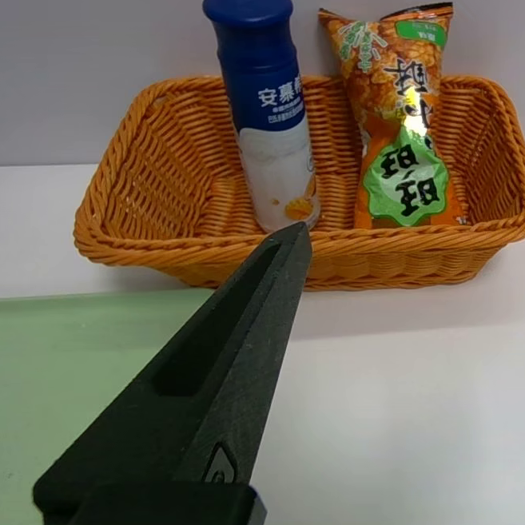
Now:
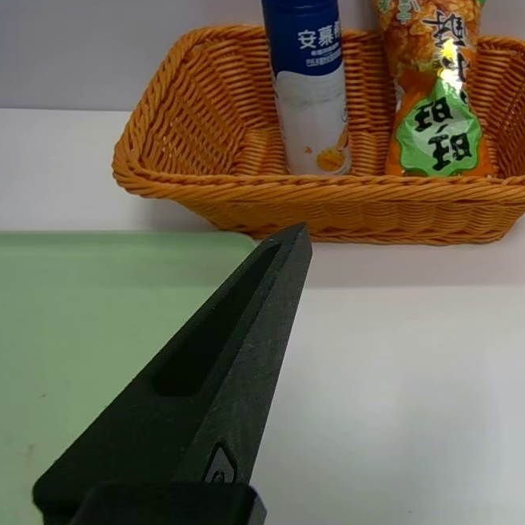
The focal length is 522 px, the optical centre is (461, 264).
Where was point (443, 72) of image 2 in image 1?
[406, 119]
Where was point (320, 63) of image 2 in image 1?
[283, 119]
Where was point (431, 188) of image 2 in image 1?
[400, 239]
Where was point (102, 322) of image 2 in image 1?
[71, 391]
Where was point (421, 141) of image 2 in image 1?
[388, 187]
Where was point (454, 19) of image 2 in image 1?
[415, 66]
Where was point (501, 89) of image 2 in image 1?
[466, 126]
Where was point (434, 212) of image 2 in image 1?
[405, 259]
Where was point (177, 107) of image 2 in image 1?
[140, 165]
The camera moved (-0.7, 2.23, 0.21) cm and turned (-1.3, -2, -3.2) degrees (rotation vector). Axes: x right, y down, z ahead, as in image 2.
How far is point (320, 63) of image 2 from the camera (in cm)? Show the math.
Same point in image 1: (283, 119)
Lens distortion: small
With the camera's turn undone = (283, 119) rotated by (1.3, 2, 3.2) degrees = (311, 99)
Parallax in y = 99 - 63 = 36 px
Pixels from centre = 99 - 264 = -165 px
Depth = (focal length · move down - pixels from centre · move ahead) / parallax = (522 · 2.23 - (-165) · 0.21) / 36 = (1164.06 - (-34.65)) / 36 = 1198.71 / 36 = 33.3 cm
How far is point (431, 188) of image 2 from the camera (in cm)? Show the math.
Same point in image 1: (400, 239)
Lens distortion: small
With the camera's turn undone = (400, 239) rotated by (1.3, 2, 3.2) degrees = (420, 224)
Parallax in y = 224 - 188 = 36 px
Pixels from centre = 224 - 264 = -40 px
Depth = (focal length · move down - pixels from centre · move ahead) / parallax = (522 · 2.23 - (-40) · 0.21) / 36 = (1164.06 - (-8.4)) / 36 = 1172.46 / 36 = 32.6 cm
